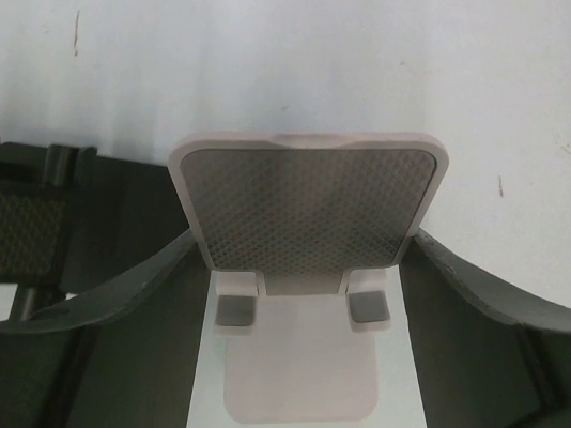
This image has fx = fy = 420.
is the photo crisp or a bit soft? it's a bit soft, without much fine detail.
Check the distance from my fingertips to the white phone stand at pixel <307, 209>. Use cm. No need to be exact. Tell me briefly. The gap is 4 centimetres.
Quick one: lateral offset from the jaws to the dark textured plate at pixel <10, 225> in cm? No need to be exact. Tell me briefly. Close to 10 centimetres to the left.
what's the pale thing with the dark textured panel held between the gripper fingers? looks like a phone stand
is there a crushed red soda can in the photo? no, there's no red soda can in view.
